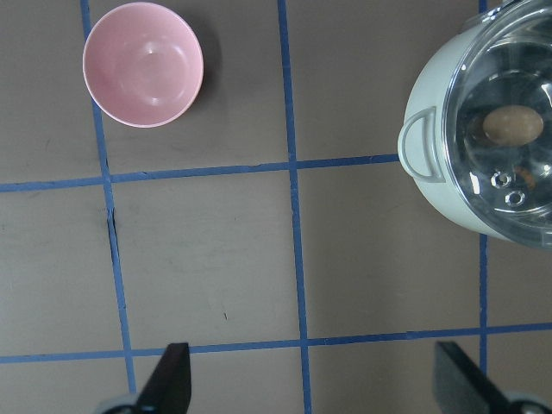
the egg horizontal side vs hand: right
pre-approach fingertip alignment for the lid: 225 mm to the right / 132 mm up
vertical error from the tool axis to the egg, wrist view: 117 mm up
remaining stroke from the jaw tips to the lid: 286 mm
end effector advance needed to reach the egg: 275 mm
